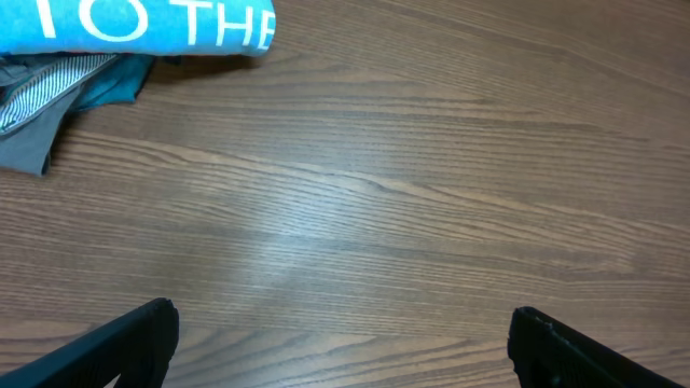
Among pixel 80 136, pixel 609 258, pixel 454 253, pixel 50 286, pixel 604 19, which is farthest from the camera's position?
pixel 604 19

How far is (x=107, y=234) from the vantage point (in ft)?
0.982

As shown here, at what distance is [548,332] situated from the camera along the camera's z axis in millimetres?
78

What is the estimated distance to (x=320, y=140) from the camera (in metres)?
0.365

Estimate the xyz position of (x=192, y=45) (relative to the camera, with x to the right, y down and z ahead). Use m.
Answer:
(-0.121, -0.117, 0.274)

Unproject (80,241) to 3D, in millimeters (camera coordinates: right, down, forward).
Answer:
(-225, 40, 293)

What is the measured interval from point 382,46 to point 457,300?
297 mm

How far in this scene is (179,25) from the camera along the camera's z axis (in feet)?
0.849

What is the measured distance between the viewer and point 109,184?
1.002 feet

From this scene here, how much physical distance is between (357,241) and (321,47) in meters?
0.213

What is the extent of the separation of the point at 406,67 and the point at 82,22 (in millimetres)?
305

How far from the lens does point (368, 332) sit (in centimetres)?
35.0

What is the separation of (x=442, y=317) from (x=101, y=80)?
0.393 m

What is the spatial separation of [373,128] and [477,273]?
0.654ft

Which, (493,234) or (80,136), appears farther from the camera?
(493,234)

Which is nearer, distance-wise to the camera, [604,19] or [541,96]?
[541,96]

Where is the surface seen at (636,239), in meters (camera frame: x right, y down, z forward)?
(0.393, 0.061, 0.468)

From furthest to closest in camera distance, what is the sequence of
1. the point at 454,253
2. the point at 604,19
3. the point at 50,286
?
the point at 604,19
the point at 454,253
the point at 50,286

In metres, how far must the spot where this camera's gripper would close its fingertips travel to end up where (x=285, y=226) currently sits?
0.254

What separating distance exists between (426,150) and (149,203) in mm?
287

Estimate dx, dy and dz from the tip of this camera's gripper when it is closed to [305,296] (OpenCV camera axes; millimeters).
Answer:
(-38, 65, 243)

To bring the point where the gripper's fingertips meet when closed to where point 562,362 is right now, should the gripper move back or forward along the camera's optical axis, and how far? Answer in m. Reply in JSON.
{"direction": "back", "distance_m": 0.022}

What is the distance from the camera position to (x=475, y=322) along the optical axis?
0.385 metres

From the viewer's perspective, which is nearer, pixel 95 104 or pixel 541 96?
pixel 95 104

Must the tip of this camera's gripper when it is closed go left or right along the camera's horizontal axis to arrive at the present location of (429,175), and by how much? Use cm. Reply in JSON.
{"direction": "right", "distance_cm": 9.5}

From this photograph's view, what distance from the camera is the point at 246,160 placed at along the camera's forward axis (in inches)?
13.42

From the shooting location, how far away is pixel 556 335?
0.246ft
